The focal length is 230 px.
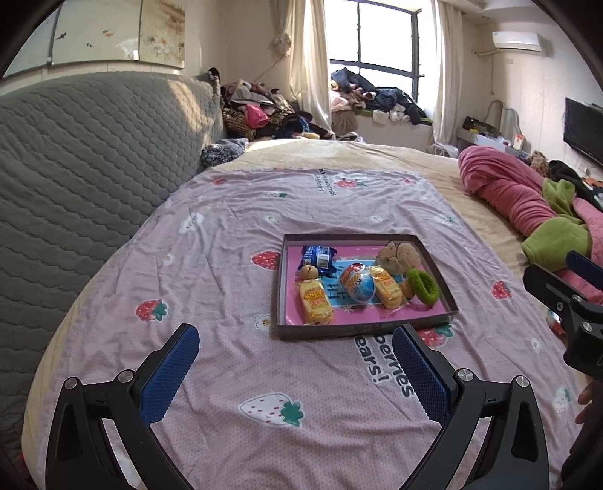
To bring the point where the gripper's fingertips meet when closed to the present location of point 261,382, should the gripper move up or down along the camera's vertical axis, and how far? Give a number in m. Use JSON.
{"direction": "down", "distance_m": 0.127}

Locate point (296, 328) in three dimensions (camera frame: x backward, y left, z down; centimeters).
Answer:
(-32.0, 0.3, 9.9)

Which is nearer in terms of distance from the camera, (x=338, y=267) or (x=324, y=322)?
(x=324, y=322)

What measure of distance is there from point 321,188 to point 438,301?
51.2 centimetres

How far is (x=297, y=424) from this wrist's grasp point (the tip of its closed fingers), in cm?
18.9

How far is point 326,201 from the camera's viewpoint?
651mm

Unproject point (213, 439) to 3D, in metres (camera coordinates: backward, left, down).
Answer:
(-0.200, 0.101, 0.214)

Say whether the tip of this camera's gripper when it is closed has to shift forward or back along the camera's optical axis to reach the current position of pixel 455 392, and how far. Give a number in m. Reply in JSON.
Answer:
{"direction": "back", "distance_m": 0.074}

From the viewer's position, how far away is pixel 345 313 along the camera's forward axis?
1.199ft

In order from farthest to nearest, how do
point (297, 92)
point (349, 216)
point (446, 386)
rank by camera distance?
point (297, 92)
point (349, 216)
point (446, 386)

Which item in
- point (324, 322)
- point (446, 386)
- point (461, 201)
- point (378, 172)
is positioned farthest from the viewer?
point (378, 172)

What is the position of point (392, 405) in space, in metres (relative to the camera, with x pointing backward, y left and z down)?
(-0.235, -0.120, 0.187)

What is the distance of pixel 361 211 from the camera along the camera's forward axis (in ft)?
1.996

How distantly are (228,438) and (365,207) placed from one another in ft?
2.003

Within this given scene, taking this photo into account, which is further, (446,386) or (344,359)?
(344,359)

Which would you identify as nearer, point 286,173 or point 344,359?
point 344,359

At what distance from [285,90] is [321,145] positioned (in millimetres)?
1287

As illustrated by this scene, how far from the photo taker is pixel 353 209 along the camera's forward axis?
613mm

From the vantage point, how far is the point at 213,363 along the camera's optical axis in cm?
28.6

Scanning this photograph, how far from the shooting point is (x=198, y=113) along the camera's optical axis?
41.45 inches

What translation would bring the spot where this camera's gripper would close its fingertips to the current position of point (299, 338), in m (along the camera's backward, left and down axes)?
(-0.202, -0.002, 0.085)

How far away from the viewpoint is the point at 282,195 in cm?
68.2

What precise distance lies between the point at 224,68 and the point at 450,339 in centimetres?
290.9

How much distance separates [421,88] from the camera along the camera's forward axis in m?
2.376

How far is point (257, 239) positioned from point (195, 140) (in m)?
0.875

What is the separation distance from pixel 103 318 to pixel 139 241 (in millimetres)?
234

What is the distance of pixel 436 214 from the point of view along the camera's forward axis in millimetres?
617
